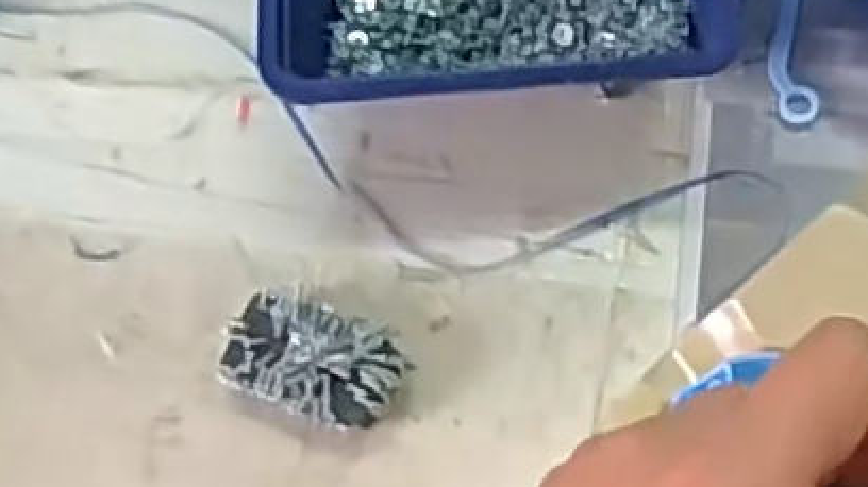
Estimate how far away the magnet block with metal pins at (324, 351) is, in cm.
36.9
